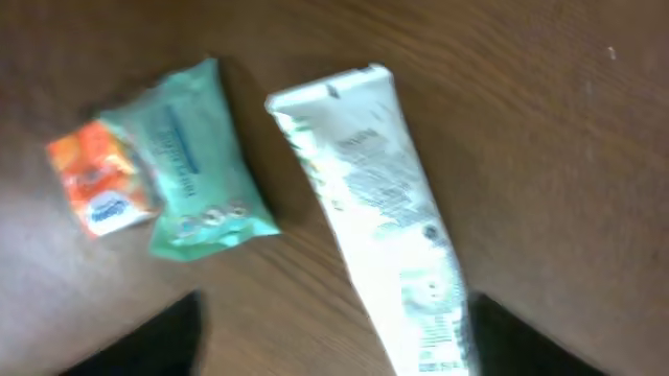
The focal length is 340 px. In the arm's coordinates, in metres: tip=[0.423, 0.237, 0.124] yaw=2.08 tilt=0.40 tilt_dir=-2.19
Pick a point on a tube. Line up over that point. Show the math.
Tube: pixel (392, 226)
Spot straight below the gripper: (367, 226)
Error right in the picture ≈ 0.017 m
Error up in the picture ≈ 0.006 m
Picture right, in the arm's axes = (cos(yaw), sin(yaw)) = (cos(2.08), sin(2.08)) = (-0.487, 0.873)
Picture up, in the arm's axes = (-sin(yaw), cos(yaw)) = (-0.873, -0.487)
Move = error right × picture right + error up × picture up = 0.017 × (-0.487, 0.873) + 0.006 × (-0.873, -0.487) = (-0.014, 0.012) m
Target = tip + move = (0.423, 0.237) + (-0.014, 0.012) = (0.409, 0.249) m
Length of the move = √((-0.014)² + 0.012²) = 0.018 m
Lined up before the move (within 0.02 m)? 0.018 < 0.02, so yes
